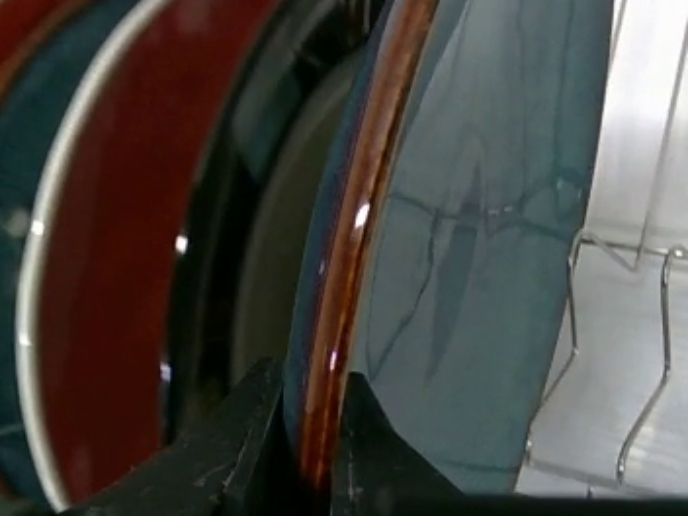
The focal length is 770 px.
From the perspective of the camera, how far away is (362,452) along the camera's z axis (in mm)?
97

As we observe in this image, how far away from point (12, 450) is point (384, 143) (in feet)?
0.471

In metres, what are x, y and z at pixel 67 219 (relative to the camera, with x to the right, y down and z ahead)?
(-0.062, -0.008, 0.173)

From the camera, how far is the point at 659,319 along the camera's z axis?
320 millimetres

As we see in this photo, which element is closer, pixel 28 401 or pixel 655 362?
pixel 28 401

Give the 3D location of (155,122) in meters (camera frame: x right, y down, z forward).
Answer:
(-0.045, -0.032, 0.185)

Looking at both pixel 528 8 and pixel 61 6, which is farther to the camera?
pixel 61 6

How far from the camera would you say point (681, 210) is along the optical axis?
12.88 inches

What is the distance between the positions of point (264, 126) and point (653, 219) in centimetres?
22.6

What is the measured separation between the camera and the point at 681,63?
342mm

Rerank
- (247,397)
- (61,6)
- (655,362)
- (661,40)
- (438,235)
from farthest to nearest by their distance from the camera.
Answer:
(661,40)
(655,362)
(61,6)
(438,235)
(247,397)

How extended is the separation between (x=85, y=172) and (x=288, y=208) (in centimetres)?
4.8

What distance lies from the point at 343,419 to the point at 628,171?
0.268 meters

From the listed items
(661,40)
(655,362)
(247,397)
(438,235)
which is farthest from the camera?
(661,40)

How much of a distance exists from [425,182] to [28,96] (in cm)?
10.9

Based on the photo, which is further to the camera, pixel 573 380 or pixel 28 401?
pixel 573 380

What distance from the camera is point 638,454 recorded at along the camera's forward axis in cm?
30.9

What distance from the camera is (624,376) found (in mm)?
319

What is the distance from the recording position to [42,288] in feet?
0.560

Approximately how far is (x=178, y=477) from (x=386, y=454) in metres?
0.026

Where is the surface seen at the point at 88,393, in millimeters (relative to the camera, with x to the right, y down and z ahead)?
(-59, 31, 175)

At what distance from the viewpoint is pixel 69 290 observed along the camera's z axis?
0.173 meters

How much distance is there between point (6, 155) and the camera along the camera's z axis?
19.5 cm
